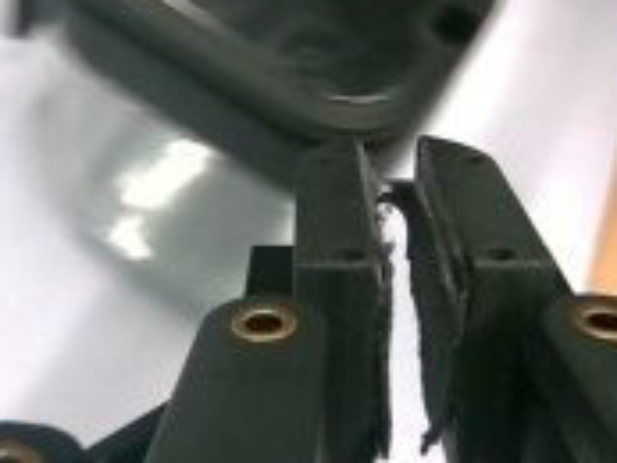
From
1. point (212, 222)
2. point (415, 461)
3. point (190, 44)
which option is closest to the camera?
point (190, 44)

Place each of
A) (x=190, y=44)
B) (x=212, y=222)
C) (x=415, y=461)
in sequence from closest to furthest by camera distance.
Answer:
(x=190, y=44) → (x=415, y=461) → (x=212, y=222)

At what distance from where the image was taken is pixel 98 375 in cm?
18.9

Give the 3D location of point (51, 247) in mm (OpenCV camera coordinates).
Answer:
(-67, 4, 205)

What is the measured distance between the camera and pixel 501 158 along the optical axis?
10.25 inches

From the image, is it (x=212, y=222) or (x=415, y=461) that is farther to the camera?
(x=212, y=222)

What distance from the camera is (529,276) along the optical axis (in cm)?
7.0

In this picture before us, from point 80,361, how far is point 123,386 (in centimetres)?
1.2

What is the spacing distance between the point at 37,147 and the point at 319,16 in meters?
0.106

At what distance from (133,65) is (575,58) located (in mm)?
205

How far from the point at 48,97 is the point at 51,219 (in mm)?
43

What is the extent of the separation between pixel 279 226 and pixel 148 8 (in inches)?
3.64

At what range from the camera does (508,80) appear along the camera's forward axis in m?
0.284

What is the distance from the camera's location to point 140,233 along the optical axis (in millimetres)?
214

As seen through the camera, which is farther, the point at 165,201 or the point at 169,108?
the point at 165,201

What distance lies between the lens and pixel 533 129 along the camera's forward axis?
0.895 feet

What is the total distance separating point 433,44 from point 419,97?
16 millimetres

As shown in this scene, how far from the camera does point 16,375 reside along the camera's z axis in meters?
0.185

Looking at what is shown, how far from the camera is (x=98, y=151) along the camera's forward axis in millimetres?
225

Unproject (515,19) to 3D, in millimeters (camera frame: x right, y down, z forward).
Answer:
(83, -85, 306)

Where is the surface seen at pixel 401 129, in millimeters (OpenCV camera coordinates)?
(17, -19, 144)

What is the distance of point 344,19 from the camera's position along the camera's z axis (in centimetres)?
15.3
